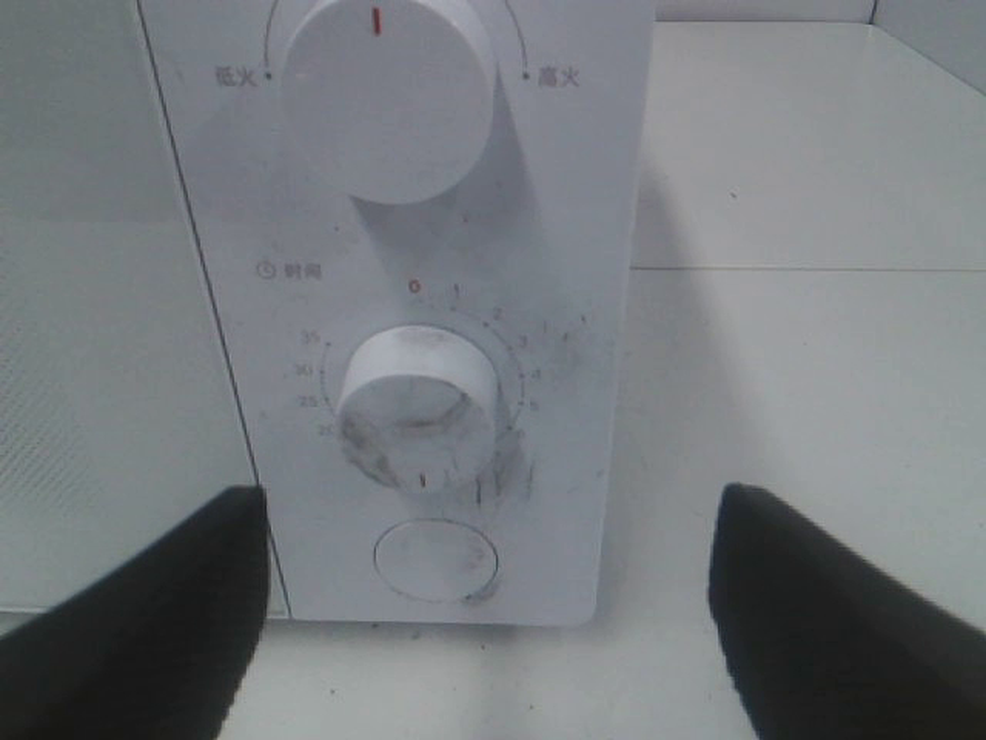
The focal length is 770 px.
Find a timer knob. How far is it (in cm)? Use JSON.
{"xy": [418, 410], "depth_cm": 16.9}
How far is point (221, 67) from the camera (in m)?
0.146
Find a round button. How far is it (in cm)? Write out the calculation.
Pixel: (436, 558)
Edges: (375, 560), (496, 560)
Span in the image = 496 - 375 = 121 px
Real span ≈ 3.5 cm
Depth = focal length * real span / span in the image = 770 * 3.5 / 121 = 22.3 cm
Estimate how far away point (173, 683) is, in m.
0.086
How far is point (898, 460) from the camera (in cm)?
32.1
